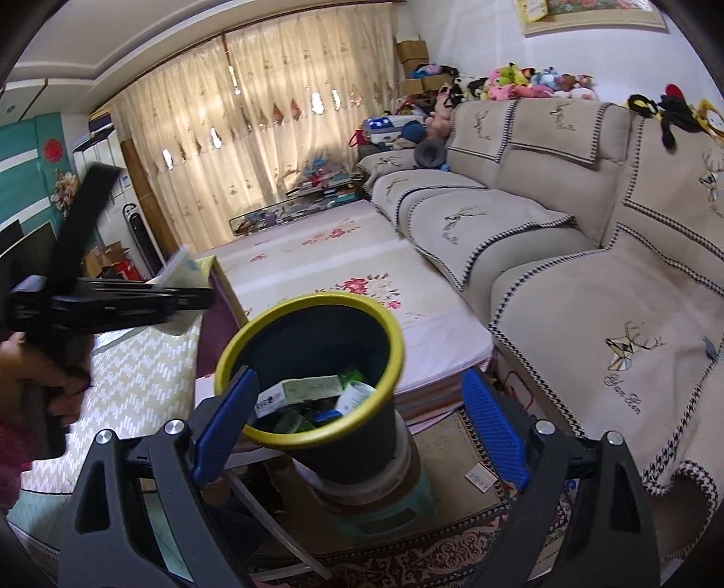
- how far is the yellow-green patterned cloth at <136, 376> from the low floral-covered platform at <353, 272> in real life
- about 3.9 feet
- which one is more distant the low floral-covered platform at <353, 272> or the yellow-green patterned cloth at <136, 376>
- the low floral-covered platform
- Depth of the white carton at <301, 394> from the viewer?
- about 1.1 feet
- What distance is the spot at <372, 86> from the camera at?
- about 7.1 feet
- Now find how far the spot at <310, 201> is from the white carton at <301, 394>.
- about 7.8 feet
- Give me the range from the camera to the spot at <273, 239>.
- about 7.0 feet
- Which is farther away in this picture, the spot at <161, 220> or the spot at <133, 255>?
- the spot at <161, 220>
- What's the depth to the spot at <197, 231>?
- about 8.4 feet
